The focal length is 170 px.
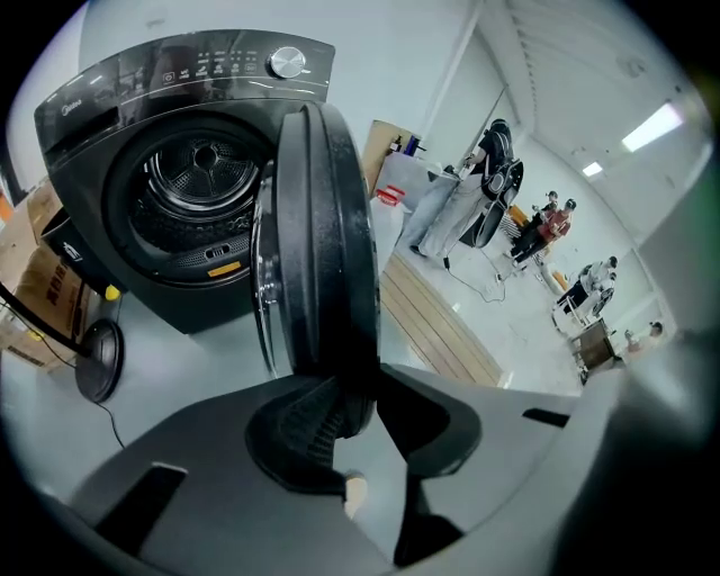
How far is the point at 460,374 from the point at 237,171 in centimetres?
157.9

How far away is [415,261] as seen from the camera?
1.605 m

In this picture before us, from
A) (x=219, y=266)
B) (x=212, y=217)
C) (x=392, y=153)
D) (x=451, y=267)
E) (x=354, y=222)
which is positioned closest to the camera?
(x=354, y=222)

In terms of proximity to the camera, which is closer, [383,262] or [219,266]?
[219,266]

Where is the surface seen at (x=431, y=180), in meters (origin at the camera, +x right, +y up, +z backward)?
(0.519, 0.761, -1.057)

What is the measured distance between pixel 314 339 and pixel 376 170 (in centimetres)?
162.8

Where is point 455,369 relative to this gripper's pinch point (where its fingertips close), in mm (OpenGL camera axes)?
(562, -450, -764)

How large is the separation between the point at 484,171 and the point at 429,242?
0.803 m

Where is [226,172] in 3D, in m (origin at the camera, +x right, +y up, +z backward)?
(-0.577, 0.491, -0.540)

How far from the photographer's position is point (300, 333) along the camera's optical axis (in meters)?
0.087

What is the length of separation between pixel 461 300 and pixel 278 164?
1.750m

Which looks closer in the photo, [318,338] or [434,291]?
[318,338]

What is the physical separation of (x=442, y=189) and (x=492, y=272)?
62.10 inches

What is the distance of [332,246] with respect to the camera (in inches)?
3.20

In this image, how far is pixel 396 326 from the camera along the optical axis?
2.669 feet

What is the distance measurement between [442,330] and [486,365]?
493 mm

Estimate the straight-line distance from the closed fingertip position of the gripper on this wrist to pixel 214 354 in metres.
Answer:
0.746

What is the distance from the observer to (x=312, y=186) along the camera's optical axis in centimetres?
7.6

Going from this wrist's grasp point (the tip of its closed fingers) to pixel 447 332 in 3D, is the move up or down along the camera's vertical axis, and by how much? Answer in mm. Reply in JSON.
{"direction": "down", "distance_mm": 267}

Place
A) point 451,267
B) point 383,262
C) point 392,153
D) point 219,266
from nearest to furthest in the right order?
point 219,266
point 383,262
point 392,153
point 451,267

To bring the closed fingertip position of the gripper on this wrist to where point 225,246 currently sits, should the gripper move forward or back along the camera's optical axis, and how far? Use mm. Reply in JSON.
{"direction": "forward", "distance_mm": 316}

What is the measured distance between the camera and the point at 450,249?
60.10 inches

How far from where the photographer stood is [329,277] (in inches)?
3.28

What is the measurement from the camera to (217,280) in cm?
43.7

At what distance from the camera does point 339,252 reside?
0.269ft

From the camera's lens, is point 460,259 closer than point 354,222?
No

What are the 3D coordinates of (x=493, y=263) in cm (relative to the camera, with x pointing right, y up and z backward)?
(207.1, 33.8, -221.8)
